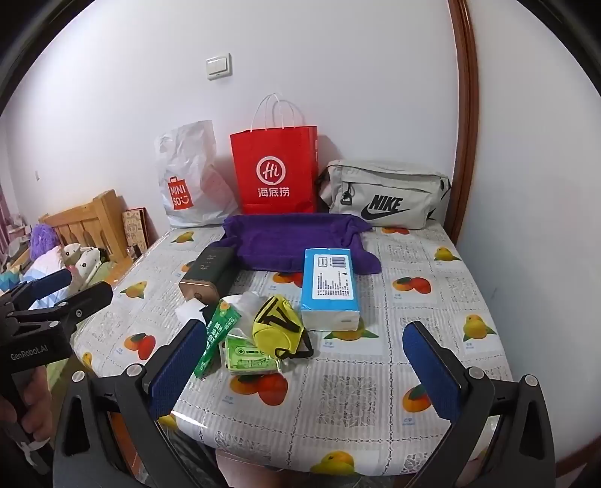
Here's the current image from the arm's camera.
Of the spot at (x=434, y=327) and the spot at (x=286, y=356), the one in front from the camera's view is the spot at (x=286, y=356).
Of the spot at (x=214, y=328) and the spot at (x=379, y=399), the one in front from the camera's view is the spot at (x=379, y=399).
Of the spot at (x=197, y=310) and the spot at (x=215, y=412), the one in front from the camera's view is the spot at (x=215, y=412).
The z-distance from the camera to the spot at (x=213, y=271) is 0.405 m.
